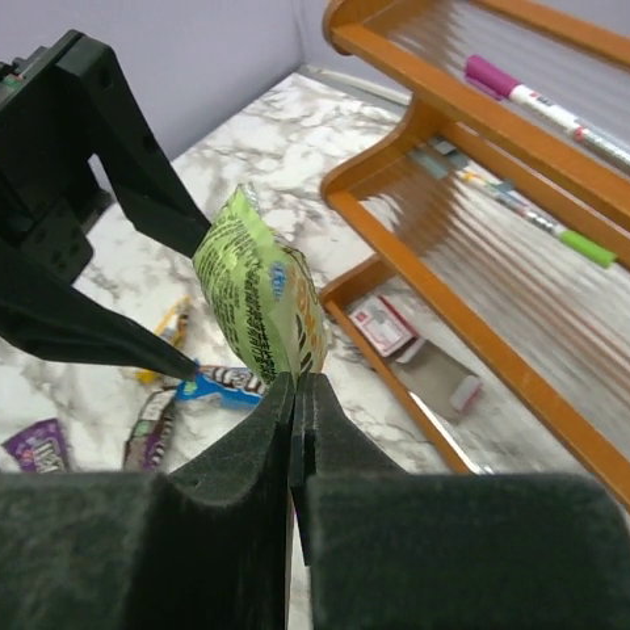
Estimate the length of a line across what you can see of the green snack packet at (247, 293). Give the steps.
True size ≈ 2.9 cm
Edges: (215, 310), (306, 265)
Size in pixels = √((306 - 215)² + (310 - 265)²) = 102 px
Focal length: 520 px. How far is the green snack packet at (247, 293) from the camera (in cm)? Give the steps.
Depth = focal length · true size / size in pixels = 520 · 2.9 / 102 = 14.8 cm
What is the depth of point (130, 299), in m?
0.68
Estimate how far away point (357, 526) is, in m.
0.03
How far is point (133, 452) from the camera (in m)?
0.51
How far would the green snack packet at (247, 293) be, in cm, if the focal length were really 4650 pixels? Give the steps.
Depth = focal length · true size / size in pixels = 4650 · 2.9 / 102 = 132.2 cm
